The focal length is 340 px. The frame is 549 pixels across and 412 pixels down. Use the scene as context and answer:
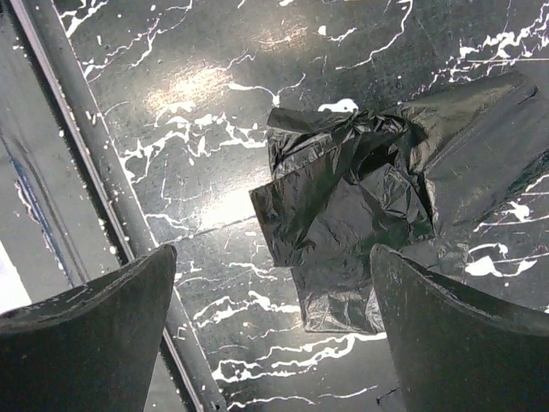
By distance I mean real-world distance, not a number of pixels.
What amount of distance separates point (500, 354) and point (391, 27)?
227mm

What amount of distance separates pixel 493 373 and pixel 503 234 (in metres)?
0.216

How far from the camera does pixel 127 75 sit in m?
0.275

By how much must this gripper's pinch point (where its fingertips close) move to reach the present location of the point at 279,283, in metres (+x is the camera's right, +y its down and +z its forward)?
(0.003, 0.044, 0.140)

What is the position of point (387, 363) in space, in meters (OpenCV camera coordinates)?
(0.094, 0.132, 0.286)

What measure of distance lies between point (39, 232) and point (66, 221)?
0.034 m

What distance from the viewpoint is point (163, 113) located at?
0.906 feet

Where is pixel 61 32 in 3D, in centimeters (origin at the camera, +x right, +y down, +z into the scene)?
(-18.2, -14.9, 28.0)

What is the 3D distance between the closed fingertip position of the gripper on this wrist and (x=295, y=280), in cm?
13.5

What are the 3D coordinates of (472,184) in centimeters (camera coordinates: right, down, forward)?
(14.0, -1.8, 23.9)

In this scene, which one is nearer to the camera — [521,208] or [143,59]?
[521,208]

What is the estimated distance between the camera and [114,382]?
0.298 feet

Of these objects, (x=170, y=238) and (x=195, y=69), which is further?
(x=170, y=238)

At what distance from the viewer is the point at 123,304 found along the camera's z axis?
96mm

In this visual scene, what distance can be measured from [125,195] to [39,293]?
150 mm

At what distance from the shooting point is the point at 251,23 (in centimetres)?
24.6

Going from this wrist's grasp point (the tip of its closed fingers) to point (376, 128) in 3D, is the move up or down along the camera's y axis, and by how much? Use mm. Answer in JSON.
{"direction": "up", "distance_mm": 74}

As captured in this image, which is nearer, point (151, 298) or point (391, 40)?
point (151, 298)

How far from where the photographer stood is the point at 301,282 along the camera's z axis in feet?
0.932

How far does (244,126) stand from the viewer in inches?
10.42

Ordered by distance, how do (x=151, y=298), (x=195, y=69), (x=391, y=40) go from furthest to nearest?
(x=195, y=69), (x=391, y=40), (x=151, y=298)

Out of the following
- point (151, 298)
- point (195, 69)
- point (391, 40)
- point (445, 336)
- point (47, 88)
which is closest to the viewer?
point (445, 336)

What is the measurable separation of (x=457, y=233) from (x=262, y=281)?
16.0 centimetres

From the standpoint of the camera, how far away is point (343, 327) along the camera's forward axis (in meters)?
0.286

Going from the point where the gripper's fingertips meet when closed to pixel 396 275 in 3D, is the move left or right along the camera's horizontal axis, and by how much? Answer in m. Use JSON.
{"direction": "right", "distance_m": 0.043}

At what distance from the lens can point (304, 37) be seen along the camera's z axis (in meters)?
0.241

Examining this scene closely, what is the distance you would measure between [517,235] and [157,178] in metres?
0.288
